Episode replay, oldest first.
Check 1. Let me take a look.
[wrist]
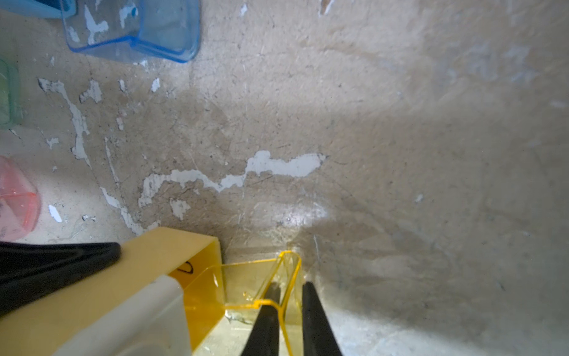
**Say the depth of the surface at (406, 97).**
~82 mm

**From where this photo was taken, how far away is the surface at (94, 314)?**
~76 mm

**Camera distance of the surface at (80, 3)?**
~131 mm

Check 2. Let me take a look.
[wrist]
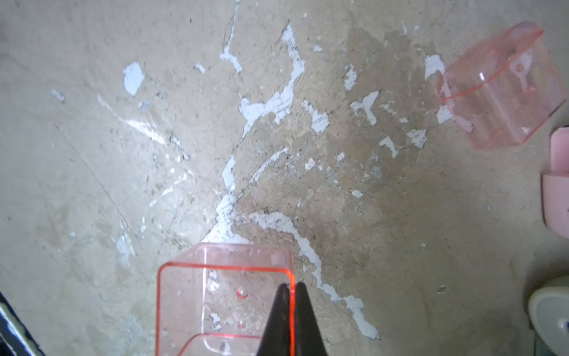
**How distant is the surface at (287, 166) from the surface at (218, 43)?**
~84 mm

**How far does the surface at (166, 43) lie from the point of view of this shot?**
~130 mm

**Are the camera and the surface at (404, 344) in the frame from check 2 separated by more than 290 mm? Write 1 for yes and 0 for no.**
0

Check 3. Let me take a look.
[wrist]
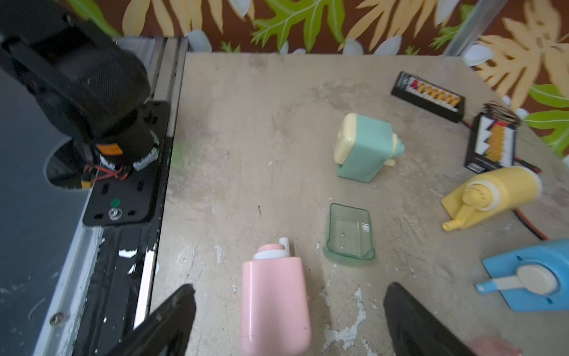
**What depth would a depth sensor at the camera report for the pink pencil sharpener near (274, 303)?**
~165 mm

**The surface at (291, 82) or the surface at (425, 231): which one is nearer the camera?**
The surface at (425, 231)

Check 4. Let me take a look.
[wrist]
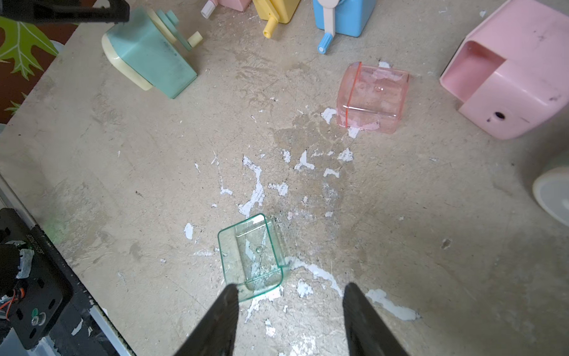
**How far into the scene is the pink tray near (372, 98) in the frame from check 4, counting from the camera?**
~195 mm

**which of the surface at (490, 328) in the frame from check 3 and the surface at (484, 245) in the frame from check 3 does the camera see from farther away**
The surface at (484, 245) in the frame from check 3

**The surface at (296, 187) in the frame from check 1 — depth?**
~105 mm

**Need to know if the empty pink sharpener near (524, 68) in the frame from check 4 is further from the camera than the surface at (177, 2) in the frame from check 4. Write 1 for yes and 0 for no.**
0

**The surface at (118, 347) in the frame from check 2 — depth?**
~141 mm

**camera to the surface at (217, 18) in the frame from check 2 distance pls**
~132 mm

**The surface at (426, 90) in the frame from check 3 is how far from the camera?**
~430 mm

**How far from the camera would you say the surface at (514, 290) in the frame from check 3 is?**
~240 mm

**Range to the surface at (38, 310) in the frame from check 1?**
~78 mm

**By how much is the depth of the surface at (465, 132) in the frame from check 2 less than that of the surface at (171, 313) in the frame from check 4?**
74 mm

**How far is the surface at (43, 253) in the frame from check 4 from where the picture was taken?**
~293 mm

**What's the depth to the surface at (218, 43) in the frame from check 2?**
~133 mm

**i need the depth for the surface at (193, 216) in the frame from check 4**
~249 mm

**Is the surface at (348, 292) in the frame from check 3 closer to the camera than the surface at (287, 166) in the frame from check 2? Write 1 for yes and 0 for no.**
0

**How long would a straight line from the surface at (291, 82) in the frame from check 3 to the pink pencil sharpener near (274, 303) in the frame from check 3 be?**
~386 mm

